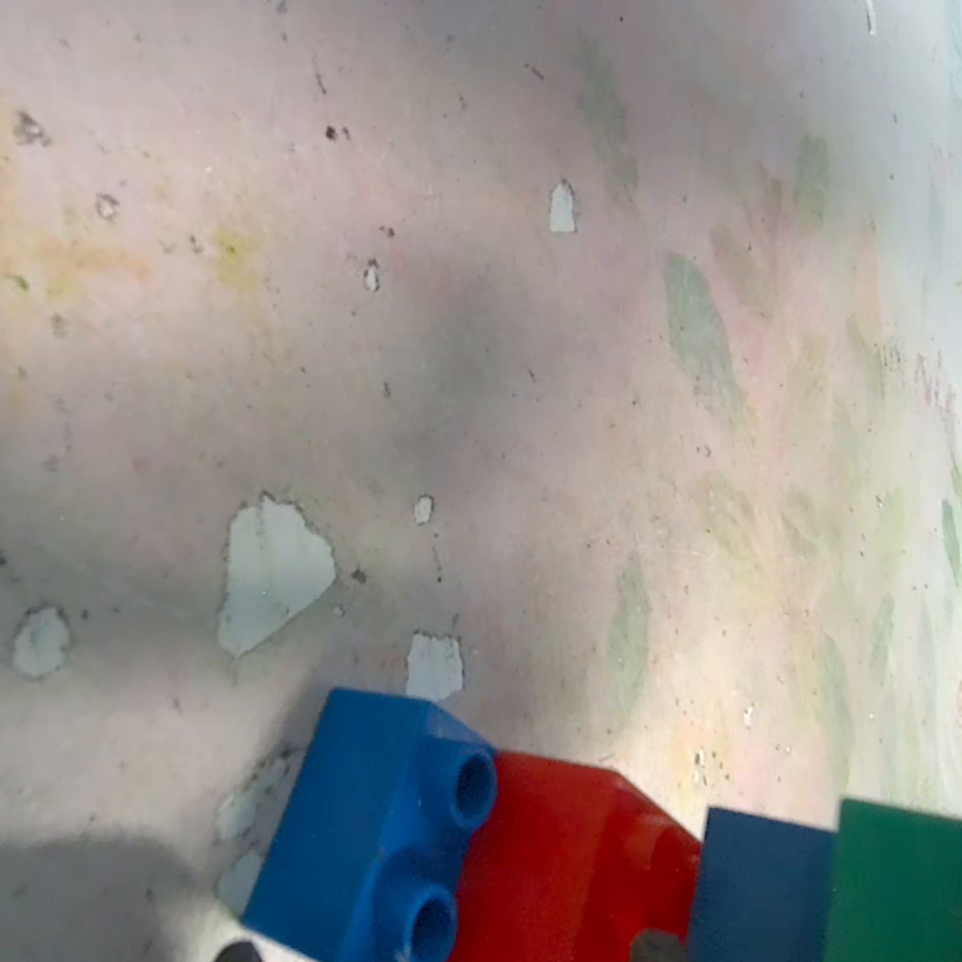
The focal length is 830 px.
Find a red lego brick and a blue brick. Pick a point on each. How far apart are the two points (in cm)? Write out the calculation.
Red lego brick: at (582, 869), depth ≈ 10.0 cm
Blue brick: at (390, 802), depth ≈ 10.1 cm
Offset across the image ≈ 2.4 cm
Depth offset = 10.1 - 10.0 = 0.1 cm
Distance = √(offset across the image² + depth offset²) = √(2.4² + 0.1²) = 2.4 cm
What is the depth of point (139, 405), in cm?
9.5
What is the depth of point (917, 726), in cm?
35.0
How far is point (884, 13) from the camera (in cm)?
36.1
